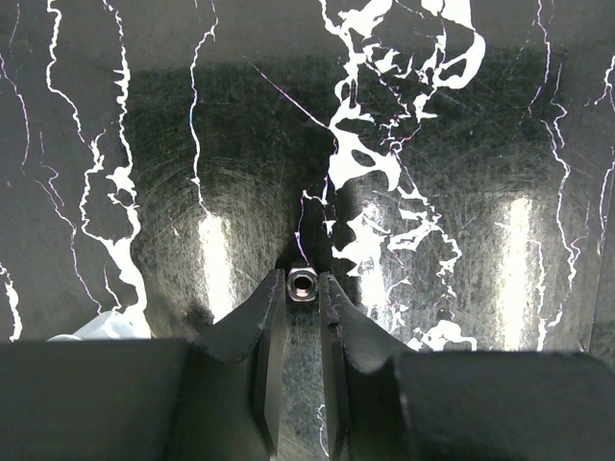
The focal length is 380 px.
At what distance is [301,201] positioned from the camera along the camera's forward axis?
14.6 cm

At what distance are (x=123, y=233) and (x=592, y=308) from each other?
19.6 centimetres

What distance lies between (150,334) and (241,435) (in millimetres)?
109

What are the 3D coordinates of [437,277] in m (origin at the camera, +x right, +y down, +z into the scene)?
(0.053, 0.018, 0.153)

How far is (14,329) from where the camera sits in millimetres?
159

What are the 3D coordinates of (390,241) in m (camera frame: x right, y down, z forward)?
(0.033, 0.003, 0.150)

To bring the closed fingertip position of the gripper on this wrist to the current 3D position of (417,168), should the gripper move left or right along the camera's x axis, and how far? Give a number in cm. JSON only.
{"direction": "right", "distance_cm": 4.4}

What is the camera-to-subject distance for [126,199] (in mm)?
147

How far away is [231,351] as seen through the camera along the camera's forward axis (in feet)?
0.23

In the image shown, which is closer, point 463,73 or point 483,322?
point 463,73

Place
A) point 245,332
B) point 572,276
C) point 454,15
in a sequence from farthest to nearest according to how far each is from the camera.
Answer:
point 572,276, point 454,15, point 245,332

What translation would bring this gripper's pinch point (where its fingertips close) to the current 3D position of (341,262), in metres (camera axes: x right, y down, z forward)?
(0.015, -0.008, 0.002)

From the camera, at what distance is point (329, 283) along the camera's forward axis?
0.13 meters

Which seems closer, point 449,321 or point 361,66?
point 361,66

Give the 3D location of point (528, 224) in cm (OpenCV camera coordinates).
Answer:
(8.7, -0.4, 14.8)

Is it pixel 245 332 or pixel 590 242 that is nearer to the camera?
pixel 245 332

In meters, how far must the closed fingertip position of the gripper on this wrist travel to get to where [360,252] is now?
0.03

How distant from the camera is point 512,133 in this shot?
0.14 meters

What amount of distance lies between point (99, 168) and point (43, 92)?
0.03 meters

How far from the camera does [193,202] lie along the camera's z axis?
0.482 feet

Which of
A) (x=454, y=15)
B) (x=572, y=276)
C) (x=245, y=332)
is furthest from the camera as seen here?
(x=572, y=276)

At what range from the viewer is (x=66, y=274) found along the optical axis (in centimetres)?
15.4

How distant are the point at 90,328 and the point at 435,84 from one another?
0.17 meters

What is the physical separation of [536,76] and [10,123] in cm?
19.8

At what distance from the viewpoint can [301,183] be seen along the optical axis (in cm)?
14.5

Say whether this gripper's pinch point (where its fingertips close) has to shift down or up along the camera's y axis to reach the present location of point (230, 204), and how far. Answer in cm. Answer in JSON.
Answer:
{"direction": "up", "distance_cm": 3.1}

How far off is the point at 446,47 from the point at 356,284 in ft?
0.31
